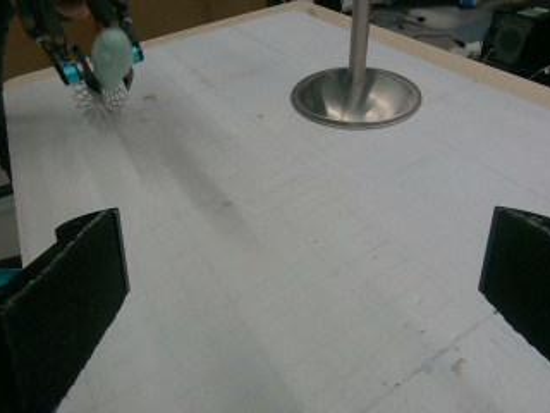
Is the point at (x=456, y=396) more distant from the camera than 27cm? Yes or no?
no
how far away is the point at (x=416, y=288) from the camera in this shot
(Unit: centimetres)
It's roughly 24.5cm from the lens.
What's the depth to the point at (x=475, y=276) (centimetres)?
Around 25.0cm.
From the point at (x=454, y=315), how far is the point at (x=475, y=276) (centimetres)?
~3.7cm
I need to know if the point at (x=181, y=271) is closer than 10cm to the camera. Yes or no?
no
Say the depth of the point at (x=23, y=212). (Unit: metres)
Its depth is about 0.322m.
